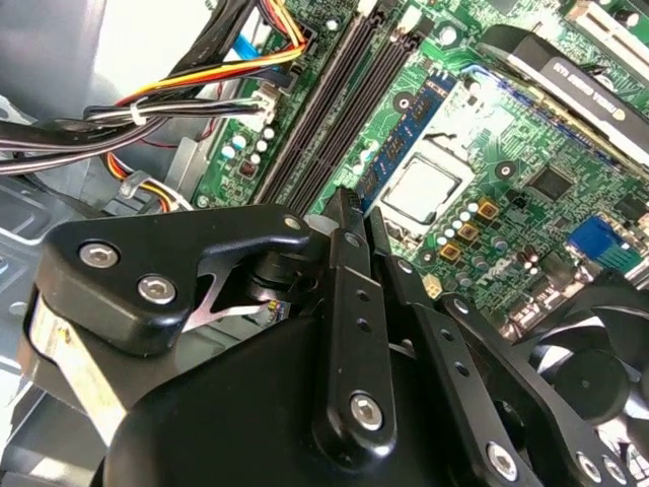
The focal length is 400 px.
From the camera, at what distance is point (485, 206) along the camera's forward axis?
0.25 m

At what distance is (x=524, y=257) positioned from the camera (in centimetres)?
27.2

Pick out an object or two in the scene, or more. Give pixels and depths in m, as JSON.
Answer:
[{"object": "black fan", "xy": [597, 375], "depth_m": 0.192}]

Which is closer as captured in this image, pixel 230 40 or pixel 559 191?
pixel 230 40

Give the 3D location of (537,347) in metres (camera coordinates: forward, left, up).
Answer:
(0.237, -0.128, -0.064)

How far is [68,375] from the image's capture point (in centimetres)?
7.4

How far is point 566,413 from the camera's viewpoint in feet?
0.30

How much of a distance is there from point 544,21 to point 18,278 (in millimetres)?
271

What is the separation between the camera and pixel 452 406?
0.245ft

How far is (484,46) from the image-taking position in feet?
0.56

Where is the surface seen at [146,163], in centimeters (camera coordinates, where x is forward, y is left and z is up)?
(26.3, 11.6, 5.0)

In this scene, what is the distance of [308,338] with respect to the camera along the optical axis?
0.09m

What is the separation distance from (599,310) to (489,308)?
9.1 centimetres

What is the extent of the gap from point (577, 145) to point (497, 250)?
0.254ft

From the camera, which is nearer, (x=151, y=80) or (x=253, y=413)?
(x=253, y=413)

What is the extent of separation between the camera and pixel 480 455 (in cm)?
6.5

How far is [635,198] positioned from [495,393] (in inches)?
8.08
